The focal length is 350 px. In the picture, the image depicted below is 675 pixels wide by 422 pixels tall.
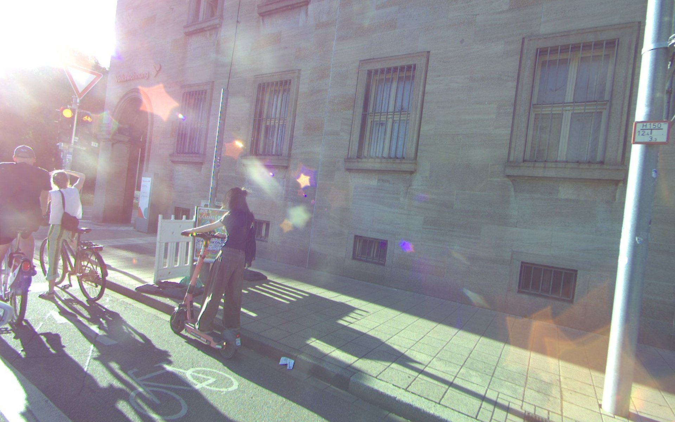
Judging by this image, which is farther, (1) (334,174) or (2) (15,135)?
(2) (15,135)

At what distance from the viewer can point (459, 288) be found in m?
6.53

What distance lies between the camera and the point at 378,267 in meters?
7.42

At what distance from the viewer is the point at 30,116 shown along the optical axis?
33.1 metres

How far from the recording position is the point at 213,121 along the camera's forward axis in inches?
414

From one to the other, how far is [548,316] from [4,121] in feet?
146

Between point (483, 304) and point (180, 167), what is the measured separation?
9683 mm

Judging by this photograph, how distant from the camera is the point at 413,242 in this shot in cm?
706

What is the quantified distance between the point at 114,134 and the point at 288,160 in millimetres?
9007

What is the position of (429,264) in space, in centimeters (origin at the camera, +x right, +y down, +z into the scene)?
(179, 84, 688)

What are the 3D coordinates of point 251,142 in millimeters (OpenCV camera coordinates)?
(-2392, -2038, 9468)

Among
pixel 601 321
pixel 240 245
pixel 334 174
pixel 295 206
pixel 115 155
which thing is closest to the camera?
pixel 240 245

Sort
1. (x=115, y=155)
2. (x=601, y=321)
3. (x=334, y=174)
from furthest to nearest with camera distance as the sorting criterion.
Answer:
(x=115, y=155)
(x=334, y=174)
(x=601, y=321)

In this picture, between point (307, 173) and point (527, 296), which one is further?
point (307, 173)

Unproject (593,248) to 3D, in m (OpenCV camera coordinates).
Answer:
(4.06, 0.43, 5.53)

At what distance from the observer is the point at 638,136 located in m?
3.09

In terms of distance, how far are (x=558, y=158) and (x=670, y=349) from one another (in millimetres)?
3182

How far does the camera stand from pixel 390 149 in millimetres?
7371

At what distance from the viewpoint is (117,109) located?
13417 mm

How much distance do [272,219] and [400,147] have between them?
3.73 meters

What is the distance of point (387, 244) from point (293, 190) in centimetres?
285

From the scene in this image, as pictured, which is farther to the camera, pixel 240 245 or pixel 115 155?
pixel 115 155

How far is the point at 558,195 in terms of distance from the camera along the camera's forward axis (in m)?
5.82
